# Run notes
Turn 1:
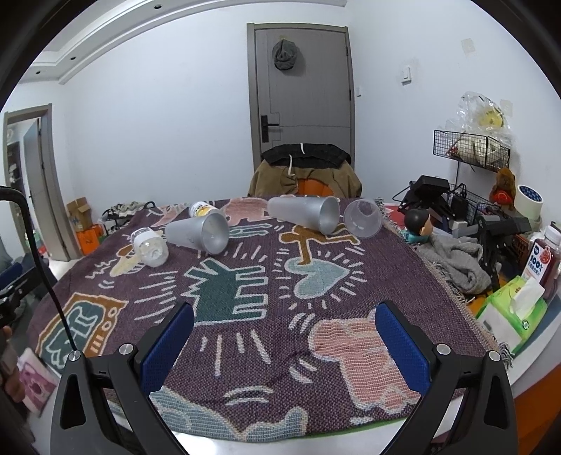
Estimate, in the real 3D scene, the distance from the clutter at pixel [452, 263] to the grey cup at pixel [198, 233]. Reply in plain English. About 0.487 metres, straight-line.
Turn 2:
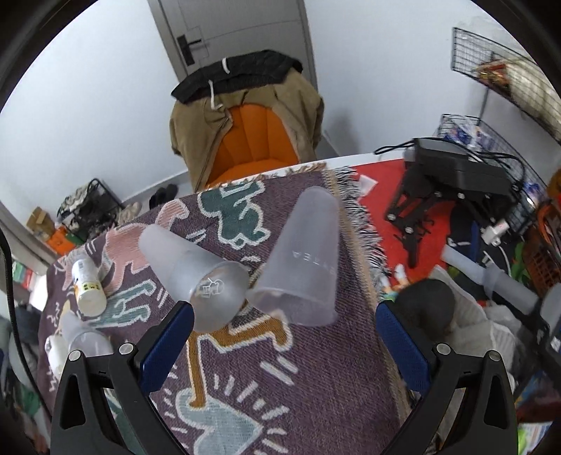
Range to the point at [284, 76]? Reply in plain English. Close to 0.568 metres.
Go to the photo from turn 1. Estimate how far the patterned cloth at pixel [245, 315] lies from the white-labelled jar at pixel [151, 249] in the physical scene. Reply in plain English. Around 0.247 metres.
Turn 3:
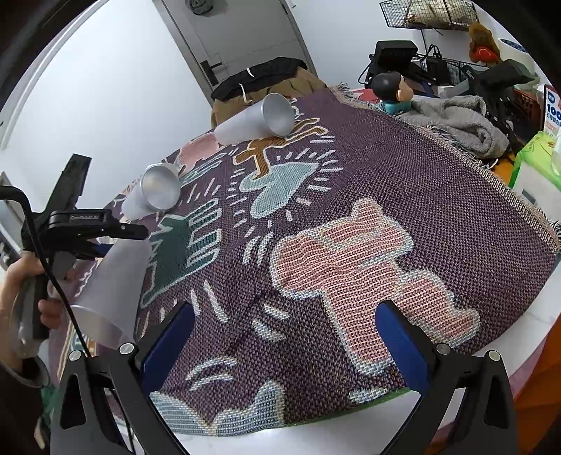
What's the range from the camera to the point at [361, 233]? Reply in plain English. 0.168 metres or so.
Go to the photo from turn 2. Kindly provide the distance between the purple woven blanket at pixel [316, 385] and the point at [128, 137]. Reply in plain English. I get 1.797 metres.
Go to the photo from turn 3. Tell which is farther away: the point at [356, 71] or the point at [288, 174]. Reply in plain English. That's the point at [356, 71].
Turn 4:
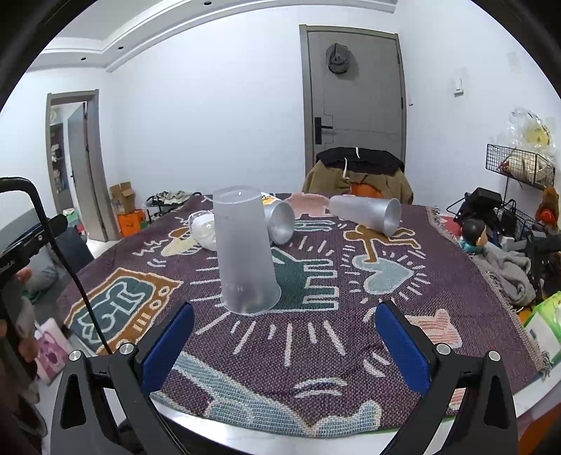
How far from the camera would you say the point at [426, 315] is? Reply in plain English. Its depth is about 0.228 metres.
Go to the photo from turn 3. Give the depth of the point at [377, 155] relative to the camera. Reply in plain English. The camera is 0.231 metres from the point at [377, 155].
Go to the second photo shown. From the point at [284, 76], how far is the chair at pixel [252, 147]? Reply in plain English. The distance is about 0.349 metres.
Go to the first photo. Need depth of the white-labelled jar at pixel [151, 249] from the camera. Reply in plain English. I'd estimate 0.375 metres.
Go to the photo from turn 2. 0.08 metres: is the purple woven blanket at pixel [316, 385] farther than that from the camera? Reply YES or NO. YES.
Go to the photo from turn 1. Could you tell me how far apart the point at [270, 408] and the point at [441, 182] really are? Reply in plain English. Just about 0.580 metres.
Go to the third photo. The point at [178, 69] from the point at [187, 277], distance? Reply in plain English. Just about 1.770 metres.
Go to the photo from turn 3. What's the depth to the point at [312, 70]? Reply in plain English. Approximately 1.349 metres.
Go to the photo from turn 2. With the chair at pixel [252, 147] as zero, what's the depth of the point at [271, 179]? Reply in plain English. -0.530 metres.
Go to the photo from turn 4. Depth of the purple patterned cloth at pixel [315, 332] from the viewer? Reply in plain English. Looks like 0.239 metres.
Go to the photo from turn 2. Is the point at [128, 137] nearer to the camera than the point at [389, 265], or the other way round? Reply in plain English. The point at [389, 265] is closer to the camera.
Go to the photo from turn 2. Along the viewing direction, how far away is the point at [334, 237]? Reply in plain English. Approximately 0.222 metres.
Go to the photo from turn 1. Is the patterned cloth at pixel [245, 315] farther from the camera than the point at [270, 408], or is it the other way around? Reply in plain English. Looks like the patterned cloth at pixel [245, 315].
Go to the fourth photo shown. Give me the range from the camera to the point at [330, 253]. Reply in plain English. Close to 0.401 metres.
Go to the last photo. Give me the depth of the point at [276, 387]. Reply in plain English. I'd estimate 0.175 metres.
